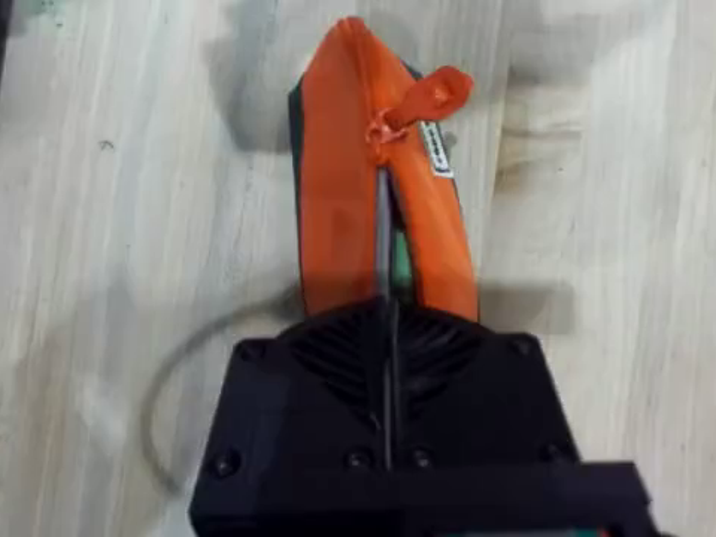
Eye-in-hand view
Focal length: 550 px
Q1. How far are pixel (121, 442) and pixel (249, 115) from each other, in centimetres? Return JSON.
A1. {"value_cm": 20.0}

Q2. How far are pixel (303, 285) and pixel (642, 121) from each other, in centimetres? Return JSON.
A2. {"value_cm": 21.3}

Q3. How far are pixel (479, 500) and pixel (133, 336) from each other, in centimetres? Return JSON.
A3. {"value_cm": 26.0}

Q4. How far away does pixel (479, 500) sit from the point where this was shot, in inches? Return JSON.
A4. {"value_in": 4.1}

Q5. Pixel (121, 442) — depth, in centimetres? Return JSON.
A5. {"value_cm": 31.7}

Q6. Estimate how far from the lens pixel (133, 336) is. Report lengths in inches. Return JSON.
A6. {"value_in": 12.5}

